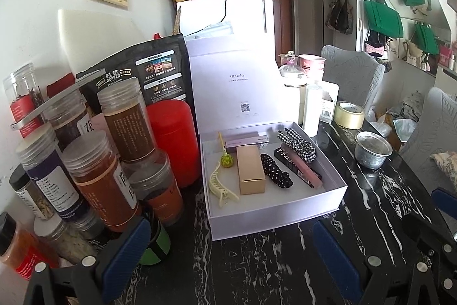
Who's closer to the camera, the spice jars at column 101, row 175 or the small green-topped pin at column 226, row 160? The spice jars
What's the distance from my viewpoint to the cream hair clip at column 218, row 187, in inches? Roughly 13.7 in
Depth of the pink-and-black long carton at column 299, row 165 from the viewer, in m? Roughly 0.362 m
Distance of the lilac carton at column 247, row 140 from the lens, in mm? Roughly 408 mm
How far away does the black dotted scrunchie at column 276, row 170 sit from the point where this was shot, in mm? Roughly 356 mm
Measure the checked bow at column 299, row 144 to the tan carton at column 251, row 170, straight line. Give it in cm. Roughly 12.1 cm
